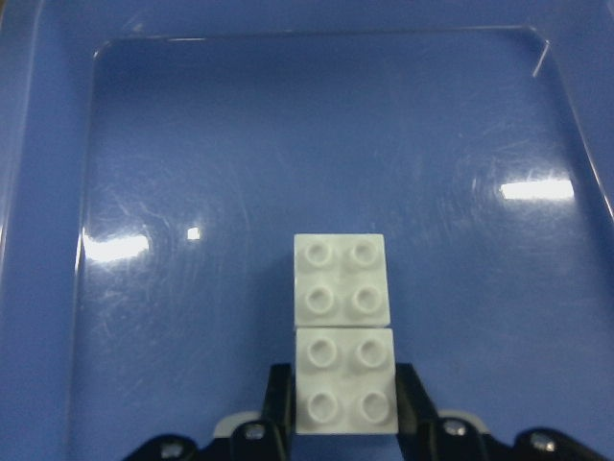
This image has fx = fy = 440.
- depth of point (407, 21): 21.4 cm
- distance from camera to point (299, 343): 14.4 cm
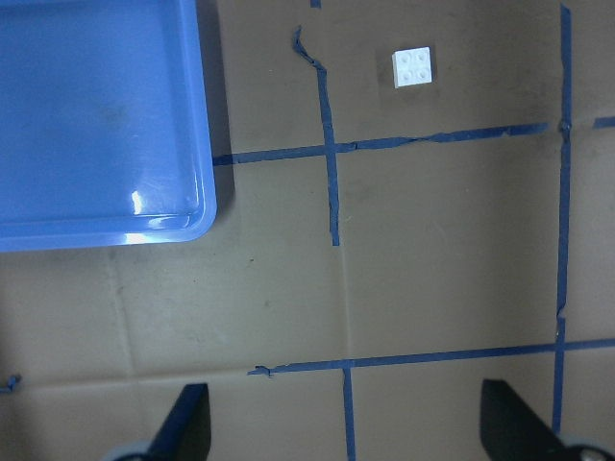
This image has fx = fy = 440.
- depth of point (305, 283): 48.6 cm
- distance from camera to point (95, 446): 53.1 cm
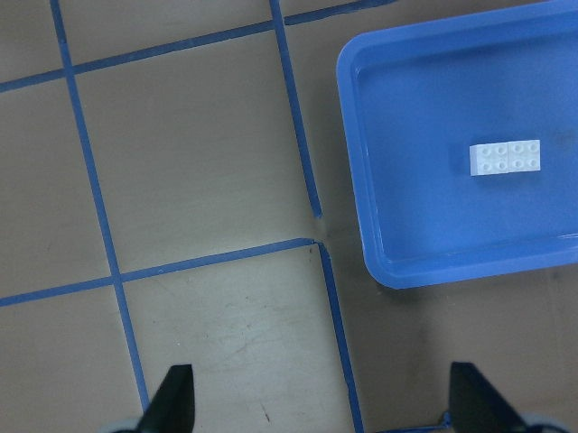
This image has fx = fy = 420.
- depth of point (536, 125): 44.9 cm
- distance from camera to point (414, 381): 47.6 cm
